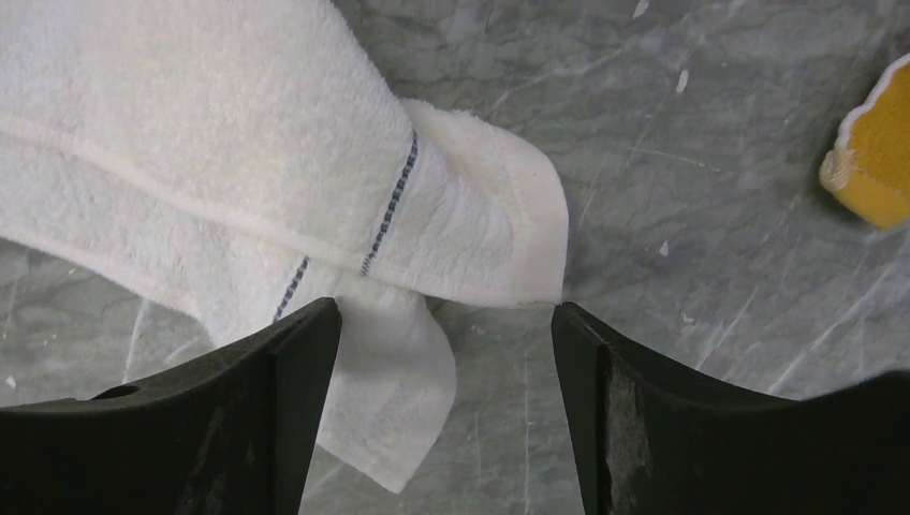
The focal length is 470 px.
Input: Along the line the hand is pointing, how far ahead of the fingertips does the white towel at (225, 171) lie?
Output: 1.0 inches.
Input: How far is the yellow towel at (864, 174) in front of your fingers, counting only the gripper's forward direction?
Output: 2.4 inches.
Input: How far to the side of the end effector does the white towel at (225, 171) lie?
Output: Left: 2.5 inches.
